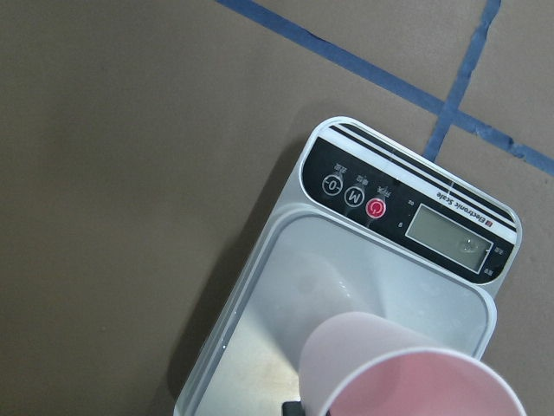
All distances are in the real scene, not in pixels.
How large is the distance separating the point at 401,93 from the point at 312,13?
0.233ft

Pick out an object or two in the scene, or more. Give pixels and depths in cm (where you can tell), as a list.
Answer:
- cup [415, 373]
- scale [363, 186]: 23.0 cm

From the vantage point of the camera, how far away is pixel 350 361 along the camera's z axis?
16.7cm

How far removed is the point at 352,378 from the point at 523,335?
7.24 inches

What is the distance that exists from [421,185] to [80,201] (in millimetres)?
195

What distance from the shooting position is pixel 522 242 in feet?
0.879

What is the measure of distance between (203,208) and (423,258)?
5.18 inches

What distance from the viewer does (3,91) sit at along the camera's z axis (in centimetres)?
21.5

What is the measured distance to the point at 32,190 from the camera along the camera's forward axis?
22.1cm

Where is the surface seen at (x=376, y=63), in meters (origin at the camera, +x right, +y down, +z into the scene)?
(0.060, -0.088, 0.243)

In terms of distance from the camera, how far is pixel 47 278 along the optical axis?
0.225 m

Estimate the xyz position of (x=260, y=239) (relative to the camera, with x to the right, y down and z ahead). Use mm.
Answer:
(-10, 16, 225)

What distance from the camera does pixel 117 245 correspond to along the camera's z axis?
22.9 centimetres

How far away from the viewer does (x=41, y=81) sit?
21.7 centimetres

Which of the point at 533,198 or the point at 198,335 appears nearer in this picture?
the point at 198,335

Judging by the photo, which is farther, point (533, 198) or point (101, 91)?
point (533, 198)

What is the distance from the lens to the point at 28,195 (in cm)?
22.1
